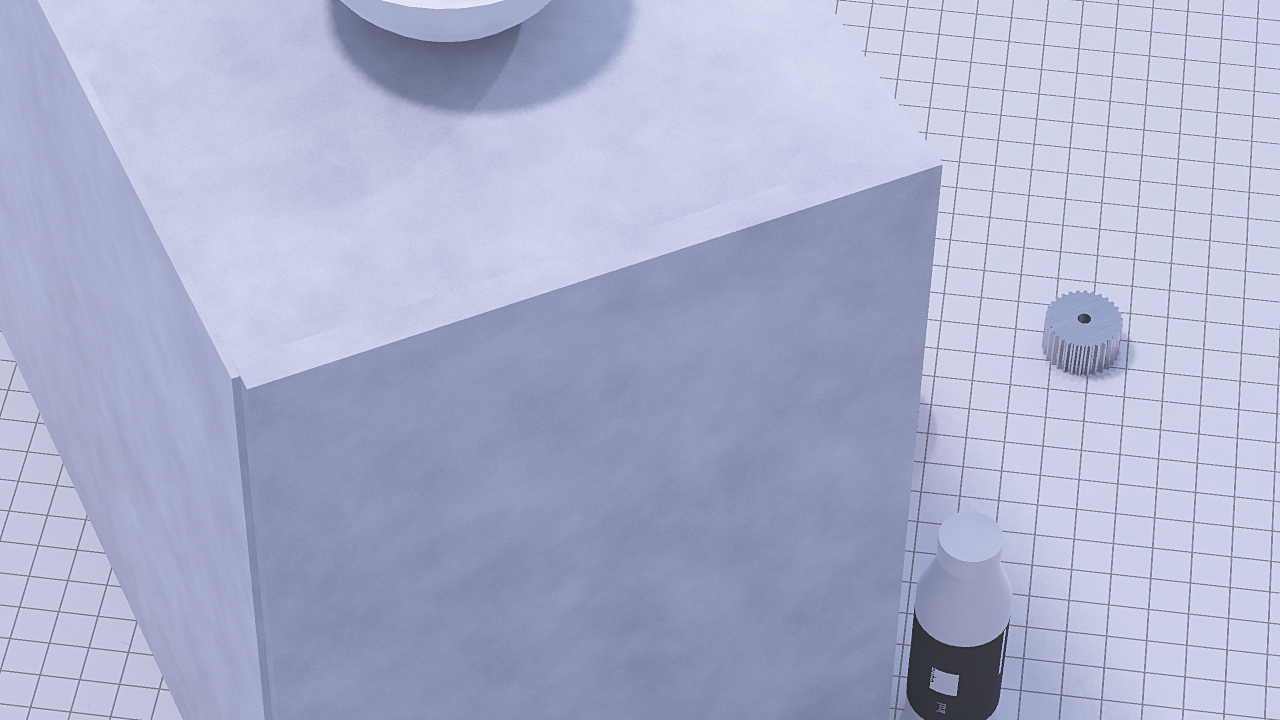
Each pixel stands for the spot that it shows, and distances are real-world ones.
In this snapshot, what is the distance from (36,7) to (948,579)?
491 millimetres

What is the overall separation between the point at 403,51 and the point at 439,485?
184 millimetres

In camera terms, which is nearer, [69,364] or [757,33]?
[757,33]

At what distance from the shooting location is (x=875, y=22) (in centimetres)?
225.6

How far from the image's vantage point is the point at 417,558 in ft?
5.479

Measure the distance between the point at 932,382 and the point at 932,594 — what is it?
244 mm

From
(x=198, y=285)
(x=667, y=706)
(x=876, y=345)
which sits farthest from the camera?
(x=667, y=706)

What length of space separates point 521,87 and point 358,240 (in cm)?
10.8

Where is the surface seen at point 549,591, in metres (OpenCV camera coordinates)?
(-0.039, 0.100, 1.726)

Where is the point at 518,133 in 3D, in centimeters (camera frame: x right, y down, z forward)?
(-5.0, -9.3, 164.3)

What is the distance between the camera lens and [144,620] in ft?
6.378

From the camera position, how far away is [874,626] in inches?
72.99

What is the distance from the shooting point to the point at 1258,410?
206.7cm

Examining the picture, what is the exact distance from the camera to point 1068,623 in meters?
1.973

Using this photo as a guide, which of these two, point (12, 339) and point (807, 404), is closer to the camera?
point (807, 404)

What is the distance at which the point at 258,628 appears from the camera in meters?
1.671

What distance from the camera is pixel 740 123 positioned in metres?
1.649

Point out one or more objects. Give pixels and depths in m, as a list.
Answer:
- gear [1082,333]: 2.071 m
